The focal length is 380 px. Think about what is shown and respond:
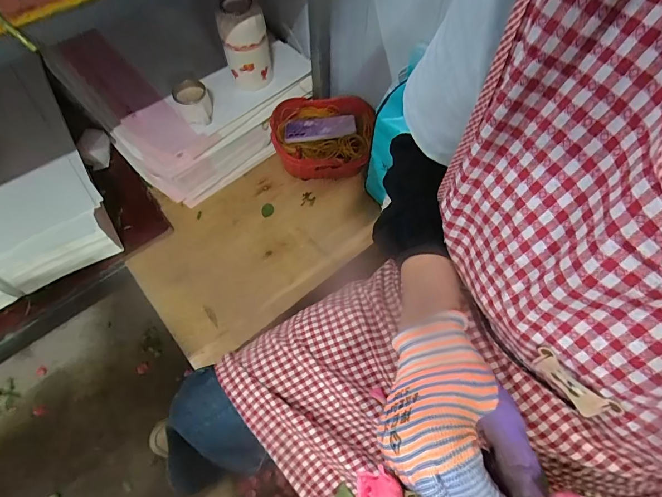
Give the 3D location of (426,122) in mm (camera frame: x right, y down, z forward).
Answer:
(75, -100, 300)

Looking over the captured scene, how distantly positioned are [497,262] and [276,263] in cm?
62.5

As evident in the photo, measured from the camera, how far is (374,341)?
459 mm

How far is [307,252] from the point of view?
82.6 cm

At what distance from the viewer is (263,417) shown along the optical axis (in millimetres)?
465

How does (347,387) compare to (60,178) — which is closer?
(347,387)

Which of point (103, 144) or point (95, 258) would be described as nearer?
point (95, 258)

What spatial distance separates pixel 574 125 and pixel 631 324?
0.323 ft

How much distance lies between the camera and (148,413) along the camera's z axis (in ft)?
3.050

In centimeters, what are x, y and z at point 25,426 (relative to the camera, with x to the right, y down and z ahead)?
(-73.9, 43.1, 91.5)

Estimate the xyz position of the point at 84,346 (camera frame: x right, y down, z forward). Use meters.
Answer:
(-0.654, 0.261, 1.004)

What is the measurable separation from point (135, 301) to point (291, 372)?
796mm

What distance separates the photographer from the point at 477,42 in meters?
0.222

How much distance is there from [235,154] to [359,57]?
1.253 ft

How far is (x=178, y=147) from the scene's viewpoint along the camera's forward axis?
2.522 feet

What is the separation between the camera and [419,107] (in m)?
0.303

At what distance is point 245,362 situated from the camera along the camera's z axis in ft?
1.637

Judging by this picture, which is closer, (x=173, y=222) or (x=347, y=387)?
(x=347, y=387)

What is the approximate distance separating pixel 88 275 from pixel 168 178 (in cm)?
26.1

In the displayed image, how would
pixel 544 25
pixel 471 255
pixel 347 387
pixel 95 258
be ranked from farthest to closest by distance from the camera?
pixel 95 258
pixel 347 387
pixel 471 255
pixel 544 25

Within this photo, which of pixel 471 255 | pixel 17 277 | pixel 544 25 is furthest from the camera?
pixel 17 277

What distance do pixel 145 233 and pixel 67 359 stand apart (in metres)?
0.484

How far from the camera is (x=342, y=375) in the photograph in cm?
46.5
